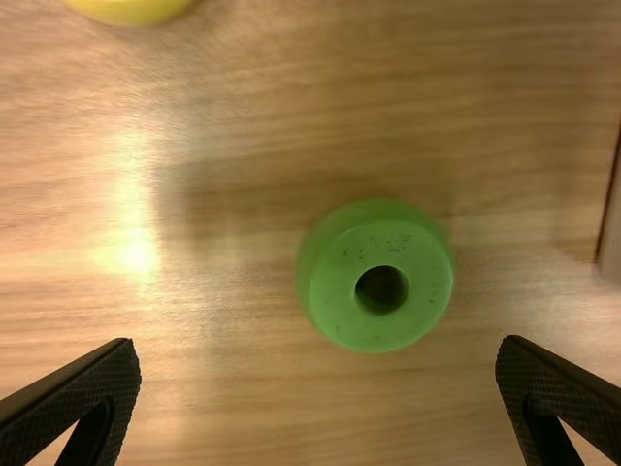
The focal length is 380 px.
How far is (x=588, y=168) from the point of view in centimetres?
13.7

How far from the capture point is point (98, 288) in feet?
0.430

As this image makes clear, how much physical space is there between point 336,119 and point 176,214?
2.40 inches

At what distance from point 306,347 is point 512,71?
12.2 centimetres

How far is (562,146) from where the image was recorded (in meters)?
0.133

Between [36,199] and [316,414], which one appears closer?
[36,199]

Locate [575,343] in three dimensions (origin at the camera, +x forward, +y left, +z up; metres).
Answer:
(0.162, -0.113, -0.048)

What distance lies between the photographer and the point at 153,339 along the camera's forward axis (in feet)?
0.459

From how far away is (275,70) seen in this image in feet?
0.378

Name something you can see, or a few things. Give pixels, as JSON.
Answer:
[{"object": "yellow ring", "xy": [131, 7]}, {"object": "light green ring", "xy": [340, 282]}]

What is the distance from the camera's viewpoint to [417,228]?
0.116 meters

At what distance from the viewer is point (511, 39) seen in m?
0.120

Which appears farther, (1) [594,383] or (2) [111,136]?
(2) [111,136]

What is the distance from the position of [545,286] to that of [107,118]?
170 millimetres

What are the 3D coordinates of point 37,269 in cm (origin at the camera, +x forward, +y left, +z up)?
(12.7, 9.3, -1.3)

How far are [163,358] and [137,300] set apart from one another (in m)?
0.026

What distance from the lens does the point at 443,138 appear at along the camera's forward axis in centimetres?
12.8

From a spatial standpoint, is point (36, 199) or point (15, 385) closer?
point (36, 199)
